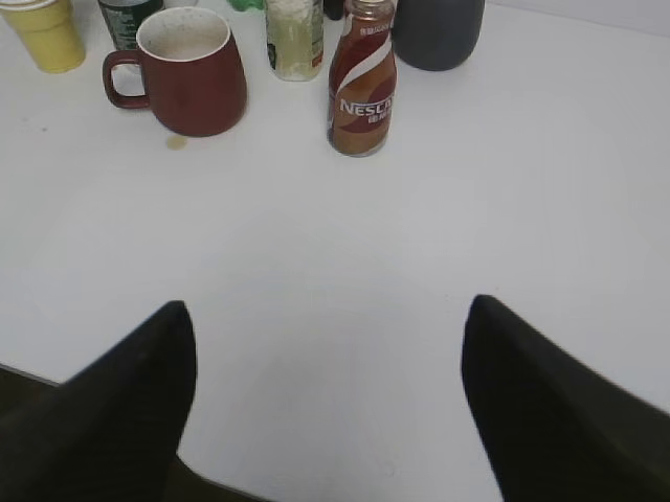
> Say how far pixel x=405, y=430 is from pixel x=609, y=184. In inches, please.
11.2 inches
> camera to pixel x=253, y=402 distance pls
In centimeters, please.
33.4 centimeters
